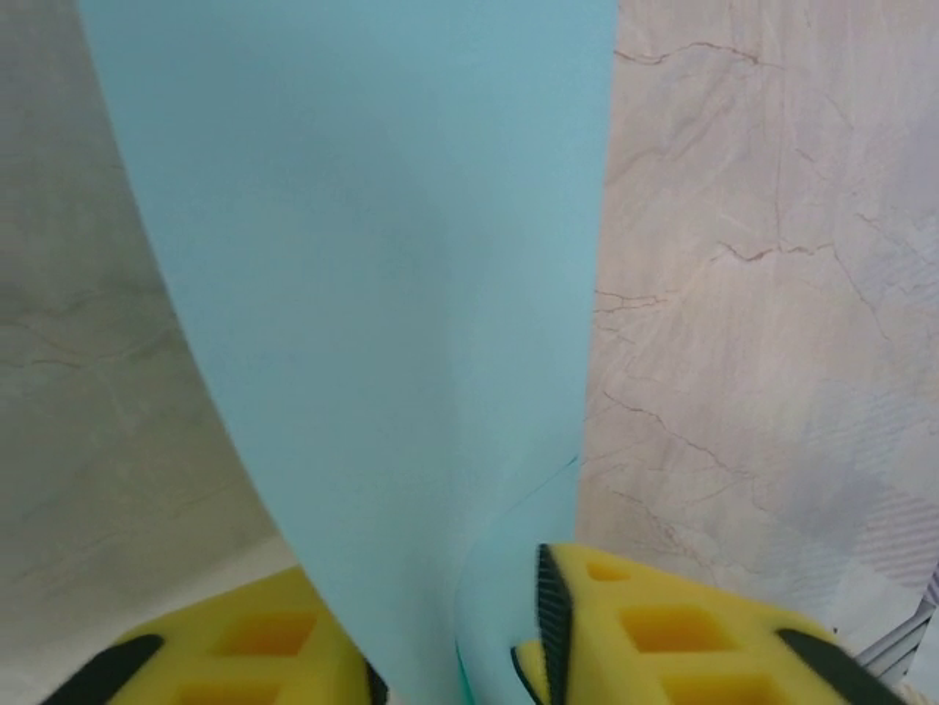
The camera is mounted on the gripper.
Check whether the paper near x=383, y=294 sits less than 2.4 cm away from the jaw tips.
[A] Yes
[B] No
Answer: [B]
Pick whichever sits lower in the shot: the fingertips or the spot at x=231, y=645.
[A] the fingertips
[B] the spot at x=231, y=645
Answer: [B]
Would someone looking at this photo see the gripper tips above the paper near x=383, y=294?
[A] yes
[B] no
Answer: [B]
